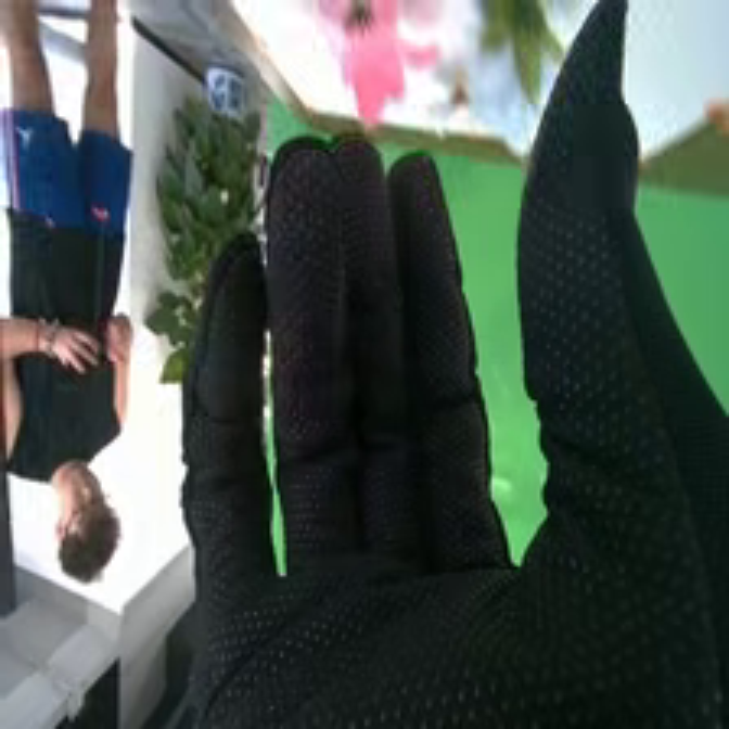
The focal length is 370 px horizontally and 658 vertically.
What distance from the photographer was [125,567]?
2799mm

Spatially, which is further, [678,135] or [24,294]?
[24,294]

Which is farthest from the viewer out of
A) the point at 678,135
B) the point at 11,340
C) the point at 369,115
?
the point at 11,340

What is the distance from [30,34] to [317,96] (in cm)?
165.3

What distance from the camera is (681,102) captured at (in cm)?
22.4

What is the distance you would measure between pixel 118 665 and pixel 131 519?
0.618 meters

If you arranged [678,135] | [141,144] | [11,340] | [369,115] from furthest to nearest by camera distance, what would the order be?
[141,144] → [11,340] → [678,135] → [369,115]

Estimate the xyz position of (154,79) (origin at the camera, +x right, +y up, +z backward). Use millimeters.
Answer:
(-1514, 1127, -2587)

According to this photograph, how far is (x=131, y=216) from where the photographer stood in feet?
8.534

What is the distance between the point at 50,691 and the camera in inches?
97.73

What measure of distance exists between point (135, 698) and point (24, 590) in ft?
3.329

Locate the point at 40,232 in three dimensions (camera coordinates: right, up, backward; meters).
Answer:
(-1.211, 0.269, -1.348)

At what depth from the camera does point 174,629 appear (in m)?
3.191

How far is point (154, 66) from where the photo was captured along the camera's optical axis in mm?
2573

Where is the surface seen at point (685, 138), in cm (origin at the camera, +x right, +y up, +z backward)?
(22.8, 9.1, -26.3)

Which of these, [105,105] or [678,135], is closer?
[678,135]

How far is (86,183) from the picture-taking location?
1442mm

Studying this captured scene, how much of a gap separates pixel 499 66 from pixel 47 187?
5.653 ft

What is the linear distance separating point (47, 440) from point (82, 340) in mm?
240

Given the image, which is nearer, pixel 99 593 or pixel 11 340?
pixel 11 340

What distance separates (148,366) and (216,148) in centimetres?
110.2

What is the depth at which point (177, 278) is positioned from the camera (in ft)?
9.322

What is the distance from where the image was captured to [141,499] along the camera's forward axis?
2882 millimetres
